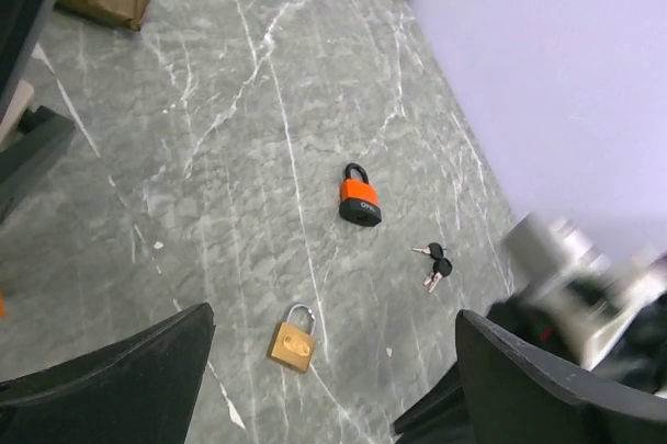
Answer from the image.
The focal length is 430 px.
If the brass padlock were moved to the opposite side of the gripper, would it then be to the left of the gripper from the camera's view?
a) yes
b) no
b

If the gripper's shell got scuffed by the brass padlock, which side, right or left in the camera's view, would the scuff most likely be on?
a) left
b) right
a

